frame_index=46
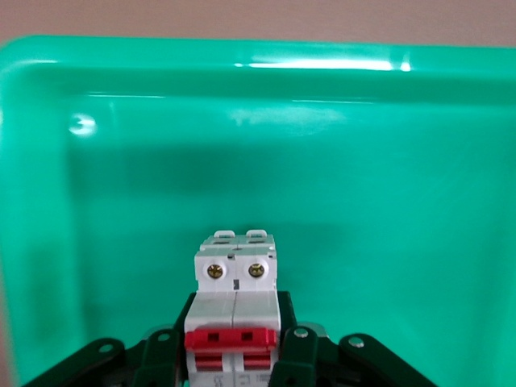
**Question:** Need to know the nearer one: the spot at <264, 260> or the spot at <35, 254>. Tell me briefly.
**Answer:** The spot at <264, 260>, by the look of it.

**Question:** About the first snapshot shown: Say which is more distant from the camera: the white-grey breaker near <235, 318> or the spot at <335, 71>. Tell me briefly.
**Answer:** Looks like the spot at <335, 71>.

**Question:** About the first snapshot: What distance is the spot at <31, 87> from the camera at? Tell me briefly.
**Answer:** 15.7 cm or so.

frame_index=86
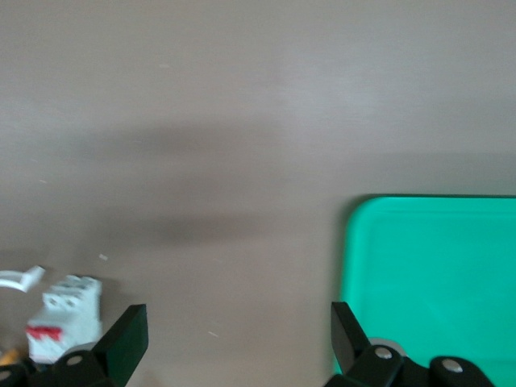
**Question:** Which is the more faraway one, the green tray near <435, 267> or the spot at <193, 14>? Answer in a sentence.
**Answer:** The green tray near <435, 267> is the more distant one.

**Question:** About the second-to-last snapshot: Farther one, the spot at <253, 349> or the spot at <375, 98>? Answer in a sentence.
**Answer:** I'd go with the spot at <375, 98>.

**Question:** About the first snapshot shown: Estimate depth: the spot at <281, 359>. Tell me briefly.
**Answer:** 9.9 cm.

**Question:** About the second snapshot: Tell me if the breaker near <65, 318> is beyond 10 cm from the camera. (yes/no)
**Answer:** yes

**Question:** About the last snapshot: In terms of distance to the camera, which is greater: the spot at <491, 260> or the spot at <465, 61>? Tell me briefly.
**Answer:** Farther: the spot at <491, 260>

